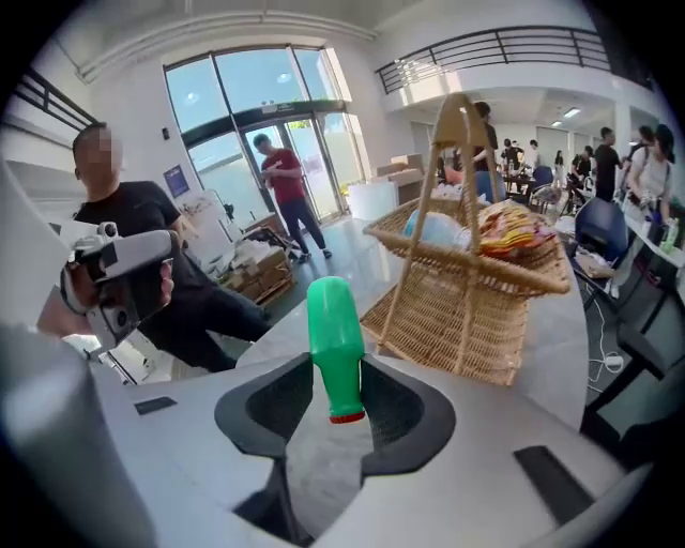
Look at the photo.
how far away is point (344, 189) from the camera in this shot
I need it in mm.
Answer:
3565mm
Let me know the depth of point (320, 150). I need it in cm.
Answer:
294.5cm
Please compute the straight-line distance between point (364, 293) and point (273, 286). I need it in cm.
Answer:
160.6cm
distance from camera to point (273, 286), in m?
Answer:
1.807m
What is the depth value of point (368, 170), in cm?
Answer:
349.2cm
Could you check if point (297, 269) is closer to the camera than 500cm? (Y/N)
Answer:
Y
